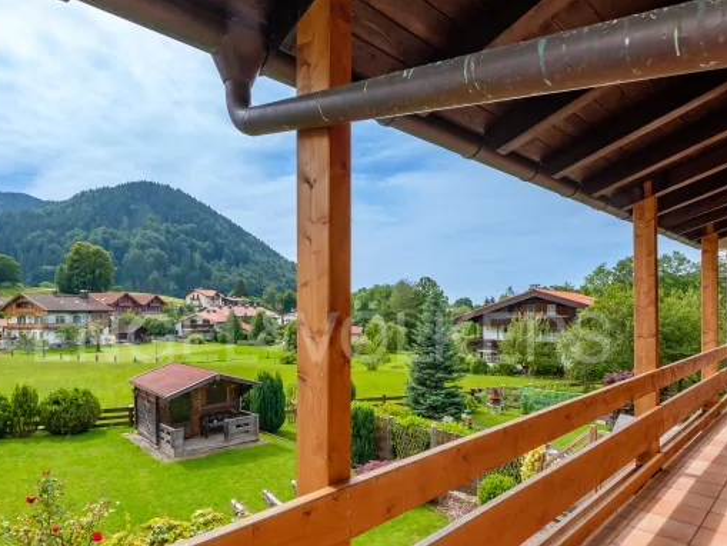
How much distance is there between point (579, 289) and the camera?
3005cm

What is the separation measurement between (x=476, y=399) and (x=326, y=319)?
1510 cm

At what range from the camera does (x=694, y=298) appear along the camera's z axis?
59.8ft

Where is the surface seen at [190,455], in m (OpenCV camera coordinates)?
(-4.25, 4.48, 10.41)

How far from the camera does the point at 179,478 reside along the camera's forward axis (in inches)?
357

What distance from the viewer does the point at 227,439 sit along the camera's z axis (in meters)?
11.3

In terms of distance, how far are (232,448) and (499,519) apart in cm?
1091

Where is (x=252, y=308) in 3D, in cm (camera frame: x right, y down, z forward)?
(-719, 237, 2811)

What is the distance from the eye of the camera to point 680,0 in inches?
76.0

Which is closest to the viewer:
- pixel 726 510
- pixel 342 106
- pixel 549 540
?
pixel 342 106

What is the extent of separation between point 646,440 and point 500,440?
6.11ft

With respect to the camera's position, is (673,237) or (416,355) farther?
(416,355)

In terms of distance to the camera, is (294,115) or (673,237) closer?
(294,115)

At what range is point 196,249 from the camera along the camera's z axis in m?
33.2

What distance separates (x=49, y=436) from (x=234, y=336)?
11303mm

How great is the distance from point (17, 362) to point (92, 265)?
7.49m

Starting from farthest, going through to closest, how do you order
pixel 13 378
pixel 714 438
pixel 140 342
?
pixel 140 342 → pixel 13 378 → pixel 714 438

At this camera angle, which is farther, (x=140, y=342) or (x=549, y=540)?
(x=140, y=342)

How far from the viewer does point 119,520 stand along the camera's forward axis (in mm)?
6808

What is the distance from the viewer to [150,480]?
8840 mm

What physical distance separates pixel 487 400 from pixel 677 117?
534 inches

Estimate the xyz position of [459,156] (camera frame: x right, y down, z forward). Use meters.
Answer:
(0.47, -0.57, 2.45)

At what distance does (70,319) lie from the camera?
19309 mm
